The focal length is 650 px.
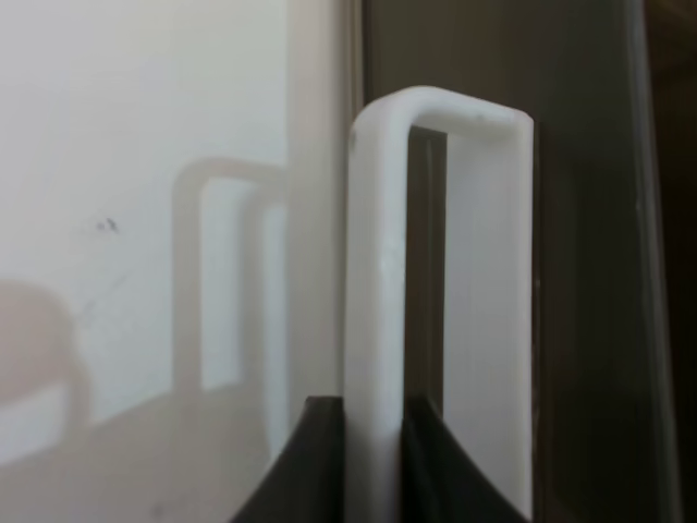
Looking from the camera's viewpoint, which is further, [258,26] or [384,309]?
[258,26]

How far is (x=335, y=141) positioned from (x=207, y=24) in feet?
0.145

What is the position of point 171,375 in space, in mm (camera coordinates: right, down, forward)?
(-39, 25, 148)

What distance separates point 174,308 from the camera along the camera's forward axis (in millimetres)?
150

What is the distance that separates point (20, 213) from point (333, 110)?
0.280ft

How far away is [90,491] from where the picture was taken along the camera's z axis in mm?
136

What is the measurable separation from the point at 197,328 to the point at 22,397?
1.53 inches

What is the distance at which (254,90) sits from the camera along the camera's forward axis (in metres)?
0.166

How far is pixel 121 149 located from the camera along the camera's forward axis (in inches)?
5.69

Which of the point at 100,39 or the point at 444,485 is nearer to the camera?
the point at 444,485

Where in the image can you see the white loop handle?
[375, 272]

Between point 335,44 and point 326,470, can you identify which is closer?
point 326,470

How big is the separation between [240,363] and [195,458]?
0.077 ft

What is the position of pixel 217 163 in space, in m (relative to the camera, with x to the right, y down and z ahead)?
(-0.031, -0.025, 0.159)

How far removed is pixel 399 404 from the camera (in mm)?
103

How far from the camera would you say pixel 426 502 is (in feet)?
0.281

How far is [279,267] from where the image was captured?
16.8 centimetres

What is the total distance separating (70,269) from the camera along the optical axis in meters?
0.137
